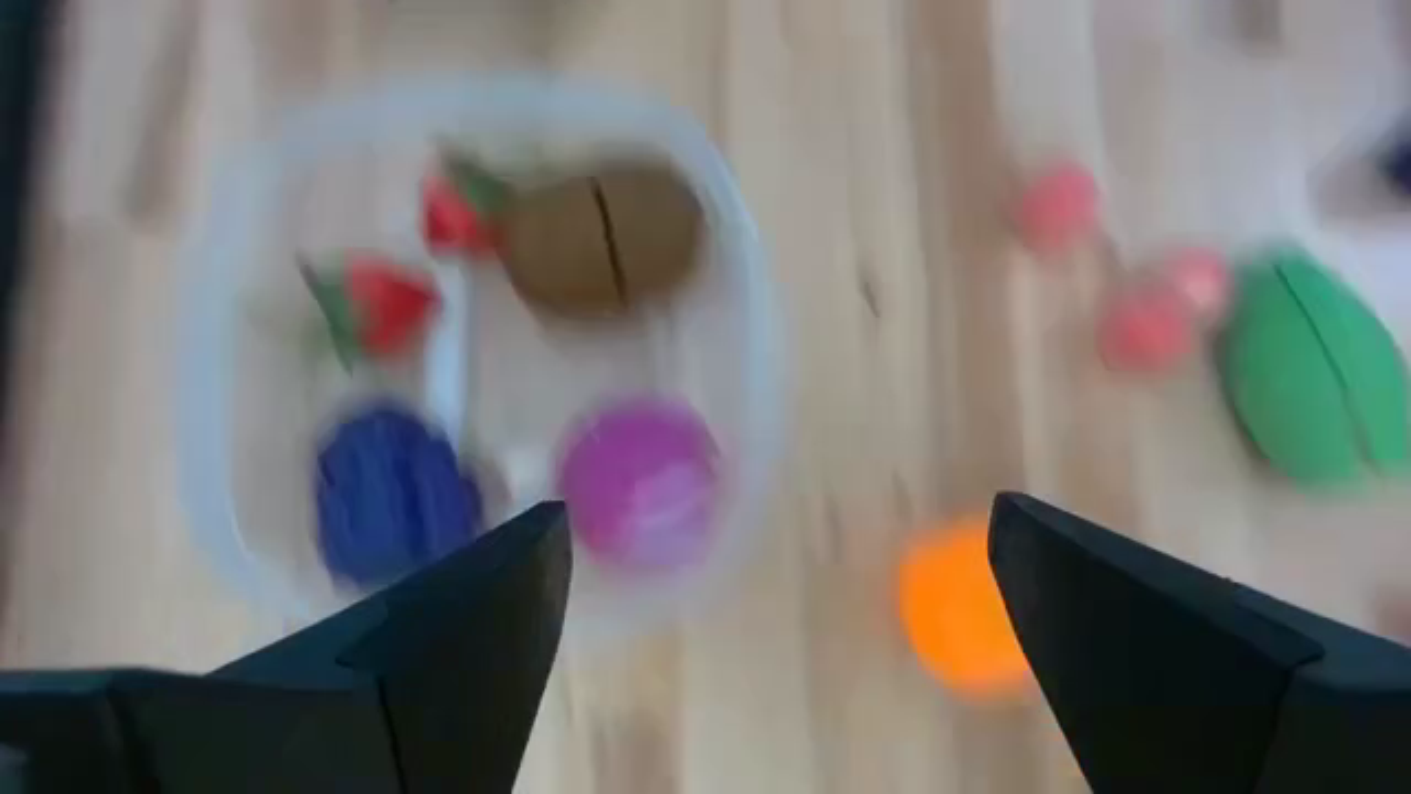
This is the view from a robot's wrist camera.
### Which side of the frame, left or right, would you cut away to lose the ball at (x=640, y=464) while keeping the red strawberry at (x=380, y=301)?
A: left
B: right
B

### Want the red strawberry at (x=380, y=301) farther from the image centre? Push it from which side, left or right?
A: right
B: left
A

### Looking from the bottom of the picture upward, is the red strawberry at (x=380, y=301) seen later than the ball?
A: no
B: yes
B

